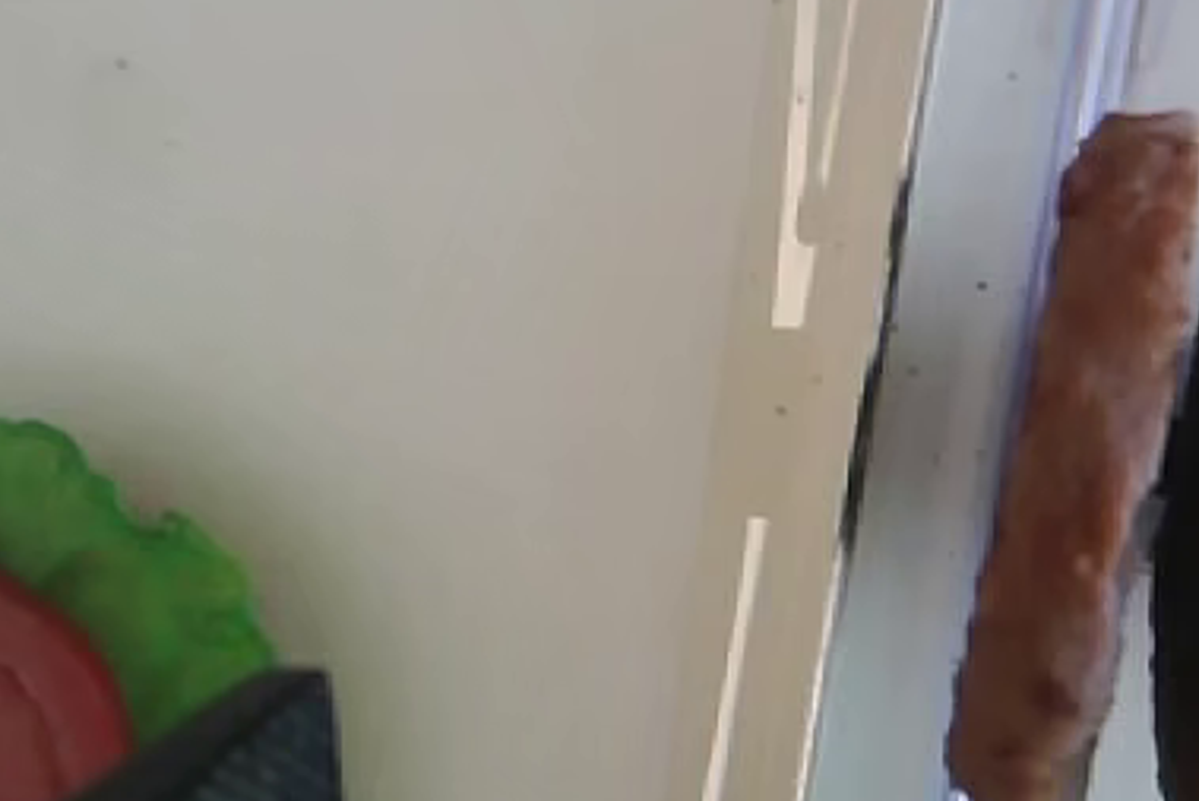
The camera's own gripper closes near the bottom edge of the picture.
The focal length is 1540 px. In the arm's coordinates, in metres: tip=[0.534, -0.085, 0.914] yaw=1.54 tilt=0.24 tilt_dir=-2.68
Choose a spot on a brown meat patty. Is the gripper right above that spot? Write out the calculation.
Brown meat patty: pixel (1032, 691)
Spot straight below the gripper: (888, 476)
Offset right in the image ≈ 0.020 m
Offset up in the image ≈ -0.005 m
Image right, in the arm's axes = (cos(yaw), sin(yaw)) = (cos(1.54), sin(1.54)) = (0.031, 1.000)
Image up, in the arm's axes = (-sin(yaw), cos(yaw)) = (-1.000, 0.031)
Move = offset right · image right + offset up · image up = 0.020 · (0.031, 1.000) + (-0.005) · (-1.000, 0.031) = (0.006, 0.020) m
New position = tip + move = (0.534, -0.085) + (0.006, 0.020) = (0.540, -0.065) m
Distance to move = √(0.006² + 0.020²) = 0.021 m
Lined up (within 0.02 m)? 0.021 ≥ 0.02, so no
